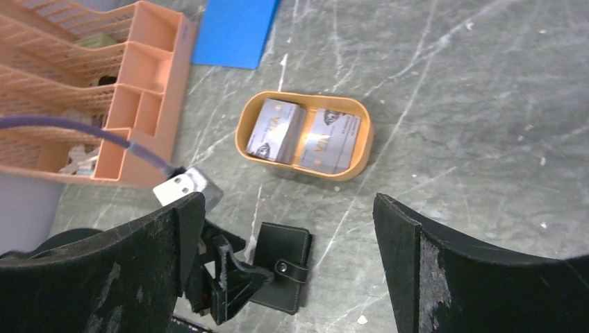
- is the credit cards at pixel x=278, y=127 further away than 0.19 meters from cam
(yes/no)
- Yes.
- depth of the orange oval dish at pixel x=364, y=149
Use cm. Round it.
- It's roughly 36 centimeters from the lens.
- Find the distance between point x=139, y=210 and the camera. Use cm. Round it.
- The camera is 54 centimeters from point x=139, y=210.
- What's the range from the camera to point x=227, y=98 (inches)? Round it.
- Roughly 20 inches from the viewpoint.
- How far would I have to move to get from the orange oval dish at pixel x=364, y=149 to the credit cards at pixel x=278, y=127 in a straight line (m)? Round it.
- Straight line: 0.13 meters.
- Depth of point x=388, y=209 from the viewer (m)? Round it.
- It's about 0.12 meters away.
